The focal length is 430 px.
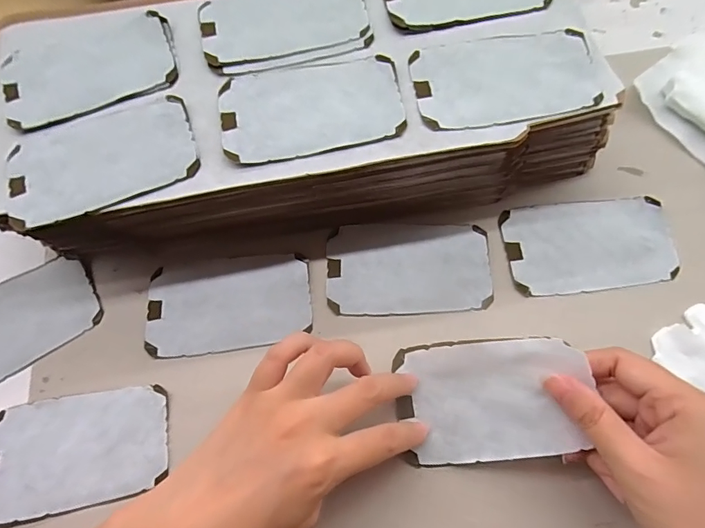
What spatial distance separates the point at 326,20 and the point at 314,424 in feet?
0.920

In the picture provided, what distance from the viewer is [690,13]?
0.396 m

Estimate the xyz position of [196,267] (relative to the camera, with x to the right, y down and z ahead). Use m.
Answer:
(-0.122, 0.002, 0.337)

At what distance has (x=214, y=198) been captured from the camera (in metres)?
0.285

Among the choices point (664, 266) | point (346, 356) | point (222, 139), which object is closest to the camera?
point (346, 356)

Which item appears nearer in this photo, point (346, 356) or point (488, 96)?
point (346, 356)

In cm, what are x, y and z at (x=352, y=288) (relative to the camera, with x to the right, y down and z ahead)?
(0.0, 1.8, 31.8)

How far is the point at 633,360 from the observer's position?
23.3 cm

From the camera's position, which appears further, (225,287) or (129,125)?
(225,287)

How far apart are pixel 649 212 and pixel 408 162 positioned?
19.6 cm

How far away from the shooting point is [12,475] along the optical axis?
0.276 meters

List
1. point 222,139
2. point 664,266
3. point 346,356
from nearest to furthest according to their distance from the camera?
1. point 346,356
2. point 222,139
3. point 664,266

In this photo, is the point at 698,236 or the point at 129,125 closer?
the point at 129,125

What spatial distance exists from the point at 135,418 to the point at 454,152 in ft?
0.907

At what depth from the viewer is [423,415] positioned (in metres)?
0.284

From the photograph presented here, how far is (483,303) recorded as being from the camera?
0.311 metres

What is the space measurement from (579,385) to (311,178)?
0.651 feet

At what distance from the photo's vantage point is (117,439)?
28.6cm

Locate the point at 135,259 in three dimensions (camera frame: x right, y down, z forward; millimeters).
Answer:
(-170, -3, 337)

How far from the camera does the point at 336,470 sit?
219 millimetres

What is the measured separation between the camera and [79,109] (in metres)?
0.298

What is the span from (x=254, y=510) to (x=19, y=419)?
19.6cm

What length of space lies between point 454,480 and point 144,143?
293 mm
